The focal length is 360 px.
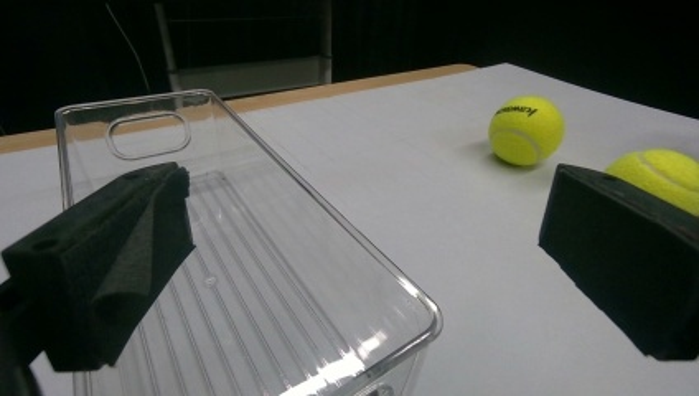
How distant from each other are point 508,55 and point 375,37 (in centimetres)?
88.0

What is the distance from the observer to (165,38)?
136.3 cm

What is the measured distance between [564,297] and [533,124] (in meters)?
0.164

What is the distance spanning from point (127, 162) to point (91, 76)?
4.509ft

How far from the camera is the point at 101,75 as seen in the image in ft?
4.347

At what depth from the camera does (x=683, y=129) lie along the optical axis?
461 millimetres

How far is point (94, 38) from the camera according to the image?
1268 millimetres

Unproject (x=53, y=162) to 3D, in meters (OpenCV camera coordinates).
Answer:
(-0.260, -0.031, 0.313)

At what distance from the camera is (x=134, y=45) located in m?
1.336

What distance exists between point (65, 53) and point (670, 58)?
1738mm

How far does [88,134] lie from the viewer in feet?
0.789

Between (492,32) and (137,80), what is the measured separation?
4.281ft

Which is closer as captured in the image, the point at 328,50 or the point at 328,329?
the point at 328,329

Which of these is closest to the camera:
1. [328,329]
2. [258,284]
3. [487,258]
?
[328,329]

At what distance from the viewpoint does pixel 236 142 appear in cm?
24.8

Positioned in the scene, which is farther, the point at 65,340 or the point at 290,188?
the point at 290,188

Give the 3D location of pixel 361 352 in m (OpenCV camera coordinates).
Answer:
(0.007, 0.077, 0.177)

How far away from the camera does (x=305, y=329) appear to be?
7.33 inches

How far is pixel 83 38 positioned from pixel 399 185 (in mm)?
1469

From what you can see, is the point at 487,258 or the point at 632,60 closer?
the point at 487,258

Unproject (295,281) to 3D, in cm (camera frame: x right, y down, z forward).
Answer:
(-3.1, 5.0, 21.3)

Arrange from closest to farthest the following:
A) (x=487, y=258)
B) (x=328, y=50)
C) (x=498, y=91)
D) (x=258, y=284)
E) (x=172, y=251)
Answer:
1. (x=172, y=251)
2. (x=258, y=284)
3. (x=487, y=258)
4. (x=498, y=91)
5. (x=328, y=50)

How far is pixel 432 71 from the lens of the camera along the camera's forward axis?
2.203ft
